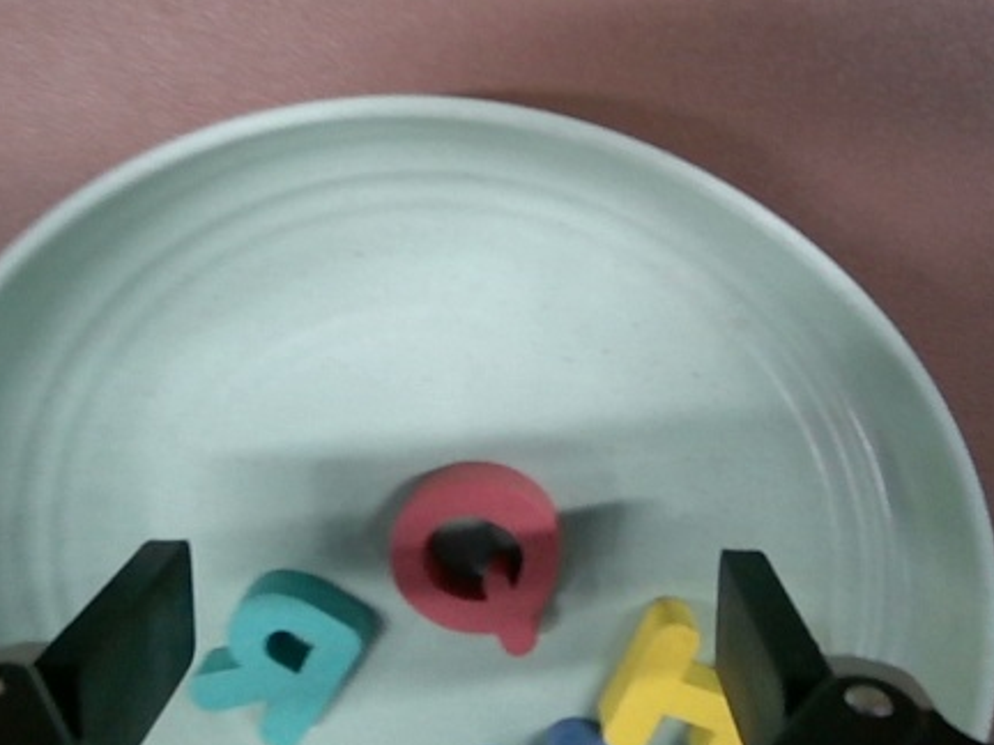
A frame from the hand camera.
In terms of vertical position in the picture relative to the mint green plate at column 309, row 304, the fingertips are further down.
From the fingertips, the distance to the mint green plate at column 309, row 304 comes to 0.060 metres.
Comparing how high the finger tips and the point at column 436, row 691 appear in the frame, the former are higher.
